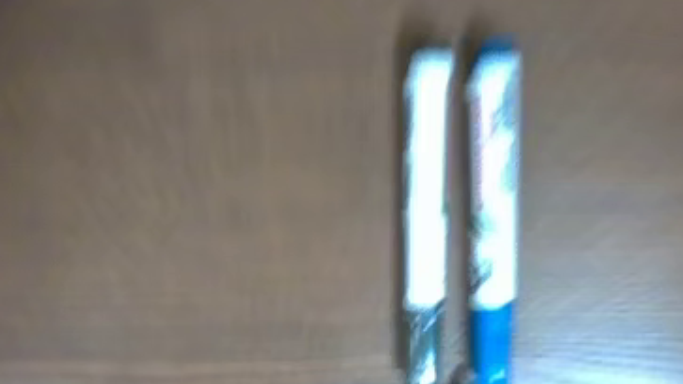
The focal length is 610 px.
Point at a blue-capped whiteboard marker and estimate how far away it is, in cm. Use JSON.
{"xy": [493, 83], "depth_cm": 22.7}
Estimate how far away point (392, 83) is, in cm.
24.0
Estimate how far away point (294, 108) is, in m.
0.239
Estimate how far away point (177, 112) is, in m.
0.236
